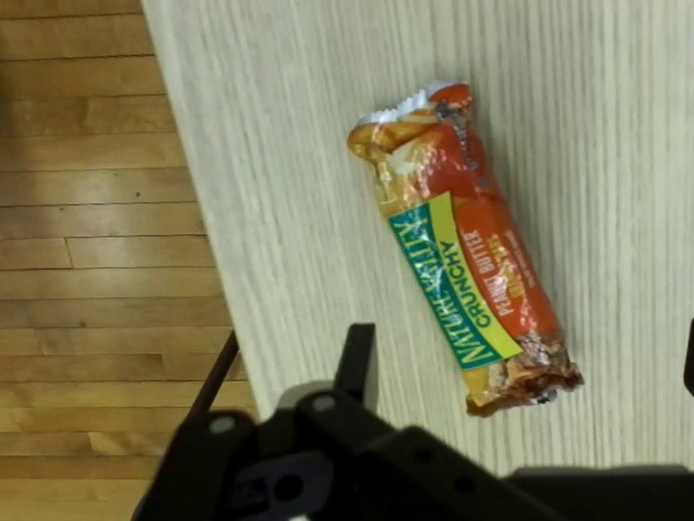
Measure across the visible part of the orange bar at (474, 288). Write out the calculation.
True span ≈ 12.2 cm
Edge pixels: (402, 101), (520, 406)
Apparent span = √((520 - 402)² + (406 - 101)²) = 327 px
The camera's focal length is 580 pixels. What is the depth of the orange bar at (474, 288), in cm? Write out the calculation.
Distance from the camera = focal length × true span / apparent span = 580 × 12.2 / 327 = 21.6 cm
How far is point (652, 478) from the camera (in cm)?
9.7
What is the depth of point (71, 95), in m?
1.03
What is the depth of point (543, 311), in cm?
21.2
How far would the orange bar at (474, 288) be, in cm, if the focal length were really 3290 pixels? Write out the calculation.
Distance from the camera = focal length × true span / apparent span = 3290 × 12.2 / 327 = 122.7 cm
